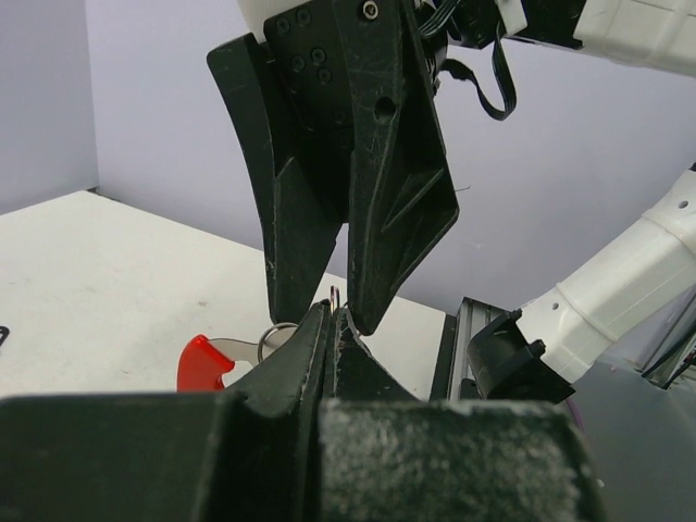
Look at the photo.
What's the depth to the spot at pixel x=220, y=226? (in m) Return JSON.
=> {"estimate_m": 0.797}
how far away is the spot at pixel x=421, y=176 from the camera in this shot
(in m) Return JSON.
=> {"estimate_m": 0.182}
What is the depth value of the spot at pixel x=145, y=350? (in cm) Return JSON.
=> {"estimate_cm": 47.7}
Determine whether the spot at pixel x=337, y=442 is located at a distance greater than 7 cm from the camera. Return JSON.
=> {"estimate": false}
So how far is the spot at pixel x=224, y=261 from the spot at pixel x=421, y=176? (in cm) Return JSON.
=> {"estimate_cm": 54.1}
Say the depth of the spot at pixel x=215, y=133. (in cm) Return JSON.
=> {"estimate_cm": 72.3}
